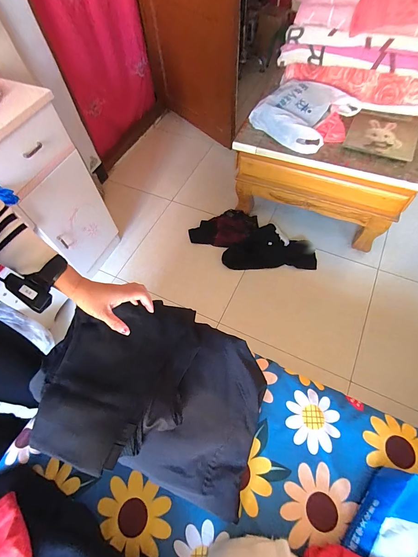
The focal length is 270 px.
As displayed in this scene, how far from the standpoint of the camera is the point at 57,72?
1.295 meters

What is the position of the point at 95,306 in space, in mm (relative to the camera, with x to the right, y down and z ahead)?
(-192, 48, 451)

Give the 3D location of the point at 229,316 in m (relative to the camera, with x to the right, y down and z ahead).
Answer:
(0.102, 0.199, 1.396)

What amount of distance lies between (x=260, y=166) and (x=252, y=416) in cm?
109.2

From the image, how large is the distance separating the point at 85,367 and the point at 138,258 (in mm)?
1140

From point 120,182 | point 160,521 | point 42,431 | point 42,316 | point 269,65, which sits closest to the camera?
point 42,431

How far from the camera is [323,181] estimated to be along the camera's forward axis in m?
1.208

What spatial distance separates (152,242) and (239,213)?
20.99 inches

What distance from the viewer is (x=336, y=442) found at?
0.608 m

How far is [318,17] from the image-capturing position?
117.2cm

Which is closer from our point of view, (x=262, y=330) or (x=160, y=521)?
(x=160, y=521)

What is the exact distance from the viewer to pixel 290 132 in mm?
1145

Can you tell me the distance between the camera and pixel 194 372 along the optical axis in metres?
0.541

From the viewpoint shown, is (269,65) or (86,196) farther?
(269,65)

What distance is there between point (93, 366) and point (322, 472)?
0.529m

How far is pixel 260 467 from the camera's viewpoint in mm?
585

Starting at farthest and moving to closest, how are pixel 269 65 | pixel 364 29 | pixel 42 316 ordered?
pixel 269 65, pixel 42 316, pixel 364 29

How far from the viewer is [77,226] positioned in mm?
1198

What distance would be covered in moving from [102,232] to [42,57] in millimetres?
773

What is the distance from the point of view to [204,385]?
533 millimetres

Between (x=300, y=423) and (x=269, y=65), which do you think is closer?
(x=300, y=423)

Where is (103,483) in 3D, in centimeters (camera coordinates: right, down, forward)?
(-23.3, 45.2, 57.3)

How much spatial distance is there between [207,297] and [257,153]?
0.731 metres
